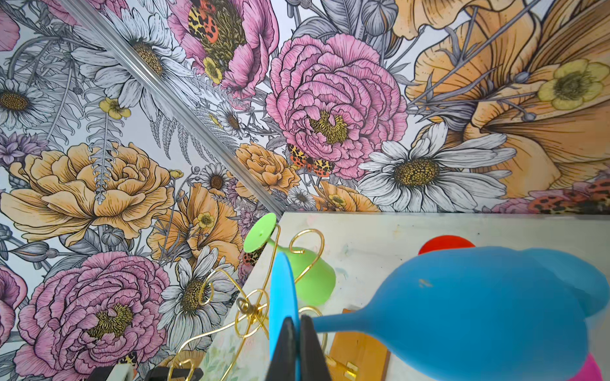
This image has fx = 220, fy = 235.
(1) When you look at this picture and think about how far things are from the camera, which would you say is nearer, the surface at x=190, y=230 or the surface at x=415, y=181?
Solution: the surface at x=415, y=181
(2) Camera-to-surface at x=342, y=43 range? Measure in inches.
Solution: 15.6 in
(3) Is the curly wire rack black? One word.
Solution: Gold.
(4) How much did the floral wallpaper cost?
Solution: I can't tell its price from a photo.
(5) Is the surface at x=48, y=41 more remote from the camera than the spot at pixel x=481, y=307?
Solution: yes
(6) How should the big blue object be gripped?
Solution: Grip it gently by its narrow stem, keeping clear of the wire rack.
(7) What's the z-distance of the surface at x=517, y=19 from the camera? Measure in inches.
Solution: 11.3 in
